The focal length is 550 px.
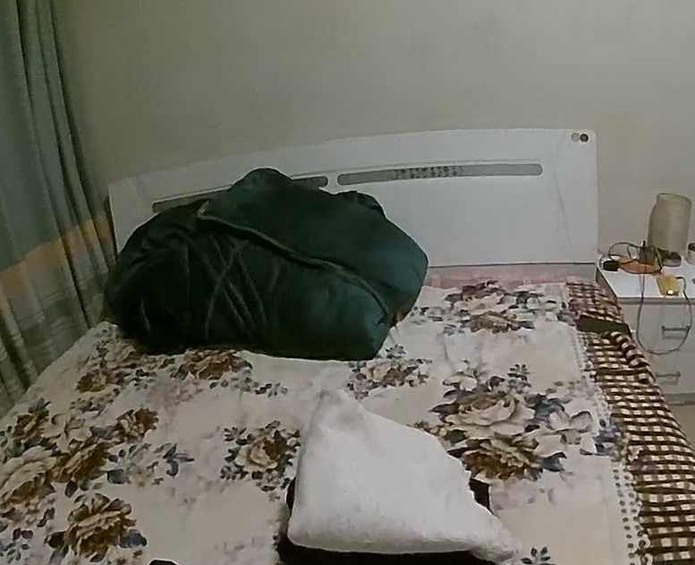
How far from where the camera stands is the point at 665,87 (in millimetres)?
1607

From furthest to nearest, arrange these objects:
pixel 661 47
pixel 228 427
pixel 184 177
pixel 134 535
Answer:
pixel 184 177 → pixel 661 47 → pixel 228 427 → pixel 134 535

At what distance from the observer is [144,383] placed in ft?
4.580

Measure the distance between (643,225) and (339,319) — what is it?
119.0 cm

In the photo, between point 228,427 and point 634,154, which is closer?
point 228,427

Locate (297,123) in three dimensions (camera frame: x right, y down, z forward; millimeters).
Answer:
(-187, -576, 1930)

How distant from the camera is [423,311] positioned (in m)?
1.592

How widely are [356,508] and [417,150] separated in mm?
1414

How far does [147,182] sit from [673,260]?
200.2 centimetres

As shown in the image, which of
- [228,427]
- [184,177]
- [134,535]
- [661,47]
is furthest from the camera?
[184,177]

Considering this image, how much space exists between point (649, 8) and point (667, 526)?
1.653 metres

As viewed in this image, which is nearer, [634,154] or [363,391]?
[363,391]

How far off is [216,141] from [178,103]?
0.227 meters

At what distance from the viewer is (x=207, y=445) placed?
44.15 inches

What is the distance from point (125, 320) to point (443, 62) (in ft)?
4.304

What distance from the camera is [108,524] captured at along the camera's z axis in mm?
930

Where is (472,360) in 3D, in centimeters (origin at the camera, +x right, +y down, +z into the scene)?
(30.2, 18.5, 130.5)

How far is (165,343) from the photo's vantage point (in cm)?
154.9

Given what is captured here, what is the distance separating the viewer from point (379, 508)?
65.6cm

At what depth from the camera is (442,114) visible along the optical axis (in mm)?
1818

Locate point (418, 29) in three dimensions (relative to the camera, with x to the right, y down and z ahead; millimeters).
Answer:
(208, -868, 1733)

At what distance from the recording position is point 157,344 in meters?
1.560
